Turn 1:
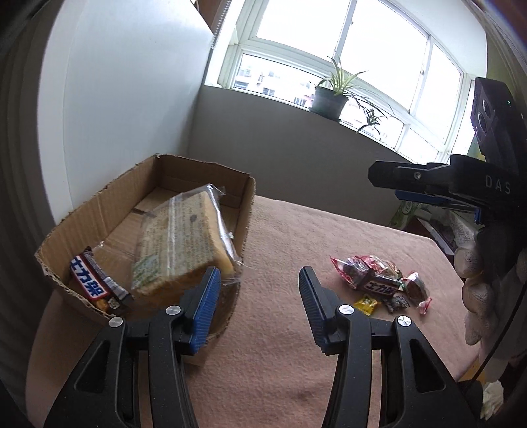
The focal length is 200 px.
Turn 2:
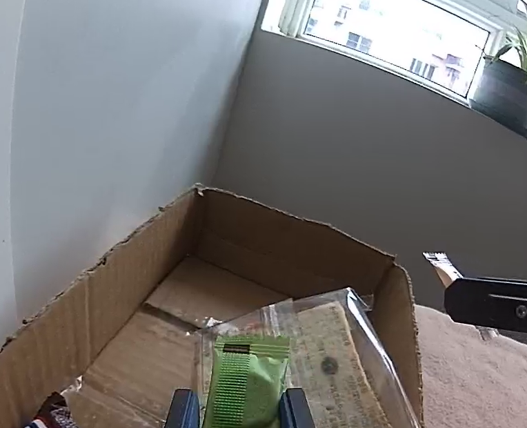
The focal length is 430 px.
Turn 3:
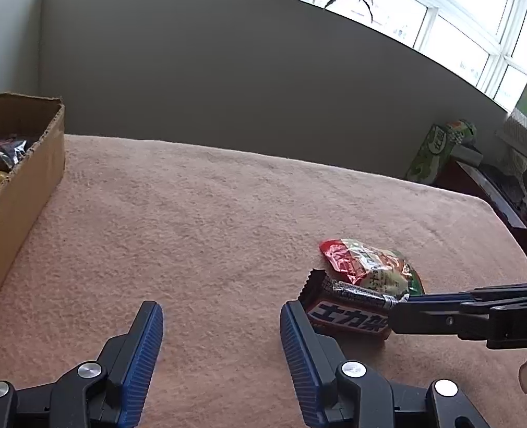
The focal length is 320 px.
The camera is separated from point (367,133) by 87.5 centimeters.
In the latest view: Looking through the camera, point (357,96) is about 79.4 centimeters away.
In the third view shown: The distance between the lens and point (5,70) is 38.4 centimeters.
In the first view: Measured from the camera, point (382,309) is 22.3 centimeters away.
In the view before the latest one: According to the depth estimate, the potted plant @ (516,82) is 67.2 centimeters from the camera.
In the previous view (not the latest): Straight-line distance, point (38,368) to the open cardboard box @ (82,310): 3.9 centimeters.
